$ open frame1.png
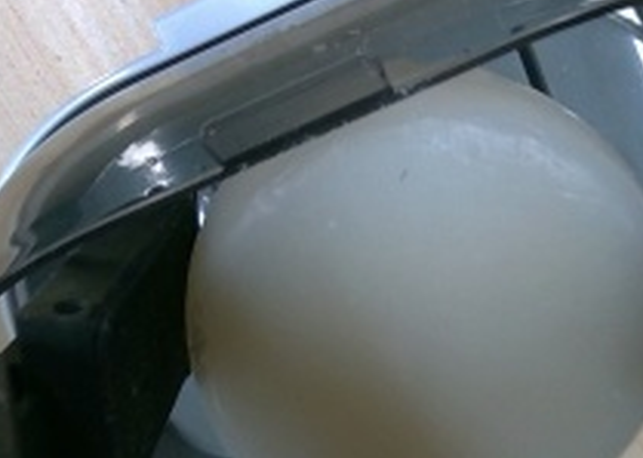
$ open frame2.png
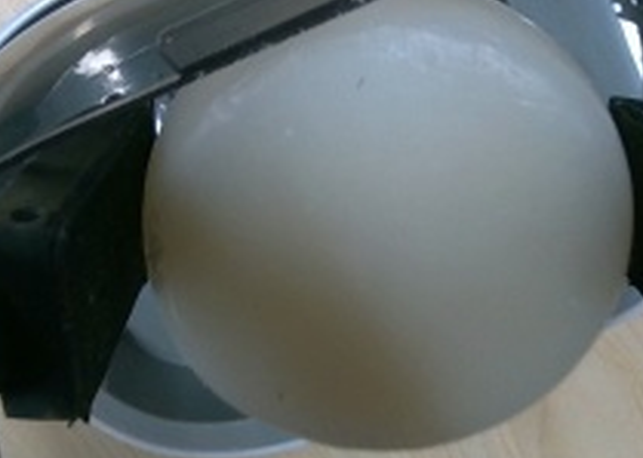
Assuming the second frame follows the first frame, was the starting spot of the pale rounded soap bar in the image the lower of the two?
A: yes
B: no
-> A
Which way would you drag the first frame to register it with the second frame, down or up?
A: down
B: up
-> B
